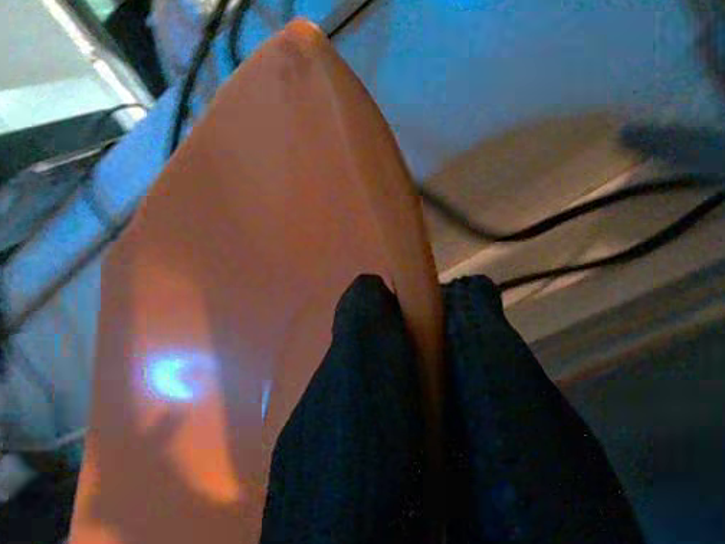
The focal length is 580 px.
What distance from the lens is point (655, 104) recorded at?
0.282 metres

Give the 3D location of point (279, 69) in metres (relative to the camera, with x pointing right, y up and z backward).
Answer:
(-0.019, 0.047, -0.132)

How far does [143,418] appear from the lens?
20.3cm

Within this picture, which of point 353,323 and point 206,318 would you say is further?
point 206,318

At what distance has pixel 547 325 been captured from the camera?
0.976 feet

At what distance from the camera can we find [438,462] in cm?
7.1

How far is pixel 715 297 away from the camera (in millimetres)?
238

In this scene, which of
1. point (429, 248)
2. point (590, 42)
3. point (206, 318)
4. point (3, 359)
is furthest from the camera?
point (3, 359)

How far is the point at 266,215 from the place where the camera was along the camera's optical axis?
0.530ft

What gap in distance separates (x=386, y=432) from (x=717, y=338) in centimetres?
24.1

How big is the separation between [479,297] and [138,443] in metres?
0.162

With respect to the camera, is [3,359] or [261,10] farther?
[3,359]

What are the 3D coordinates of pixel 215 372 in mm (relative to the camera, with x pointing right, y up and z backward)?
(-50, -34, -194)

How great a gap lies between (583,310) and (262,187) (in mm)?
196

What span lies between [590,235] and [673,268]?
55 millimetres

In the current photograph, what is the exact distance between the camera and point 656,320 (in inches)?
9.90

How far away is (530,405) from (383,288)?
1.13 inches

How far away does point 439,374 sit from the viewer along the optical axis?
0.249 ft

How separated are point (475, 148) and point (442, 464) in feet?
0.928

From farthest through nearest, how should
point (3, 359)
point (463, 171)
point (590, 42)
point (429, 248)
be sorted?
point (3, 359) > point (463, 171) > point (590, 42) > point (429, 248)

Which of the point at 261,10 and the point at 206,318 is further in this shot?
the point at 261,10

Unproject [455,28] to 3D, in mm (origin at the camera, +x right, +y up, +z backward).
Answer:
(51, 133, -305)

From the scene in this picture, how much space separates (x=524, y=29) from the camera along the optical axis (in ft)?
0.961
